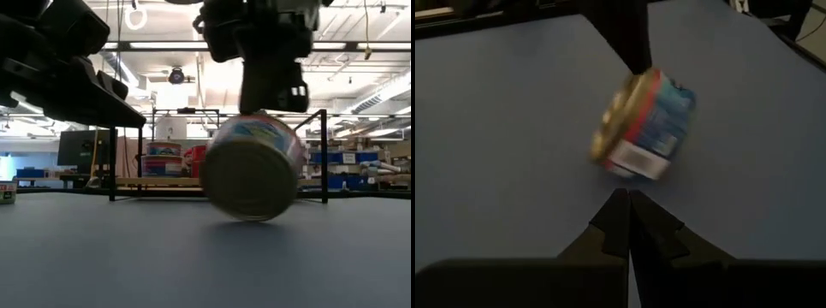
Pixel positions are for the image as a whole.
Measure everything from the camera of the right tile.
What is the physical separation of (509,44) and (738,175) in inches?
15.46

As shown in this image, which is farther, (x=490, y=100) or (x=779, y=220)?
(x=490, y=100)

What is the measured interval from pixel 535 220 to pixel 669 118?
12.4 centimetres

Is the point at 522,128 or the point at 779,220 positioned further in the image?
the point at 522,128

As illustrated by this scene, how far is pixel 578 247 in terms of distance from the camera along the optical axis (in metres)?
0.062

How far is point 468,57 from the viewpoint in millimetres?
413

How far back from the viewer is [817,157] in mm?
235

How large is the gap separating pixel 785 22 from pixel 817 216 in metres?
0.528

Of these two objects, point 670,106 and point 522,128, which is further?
point 522,128

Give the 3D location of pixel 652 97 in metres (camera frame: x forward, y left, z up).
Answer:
(0.171, -0.019, 0.035)

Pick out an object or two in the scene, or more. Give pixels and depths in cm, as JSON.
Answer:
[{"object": "gold-lidded tin", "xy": [644, 124], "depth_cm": 17.3}]

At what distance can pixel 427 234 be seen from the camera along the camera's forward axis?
0.205m

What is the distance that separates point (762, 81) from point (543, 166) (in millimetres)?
253

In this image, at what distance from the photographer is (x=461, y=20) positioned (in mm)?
479

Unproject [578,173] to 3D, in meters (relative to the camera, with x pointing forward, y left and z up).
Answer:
(0.239, 0.037, -0.017)

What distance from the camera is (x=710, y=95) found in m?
0.303

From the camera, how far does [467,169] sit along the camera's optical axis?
251 millimetres

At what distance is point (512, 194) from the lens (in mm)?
227
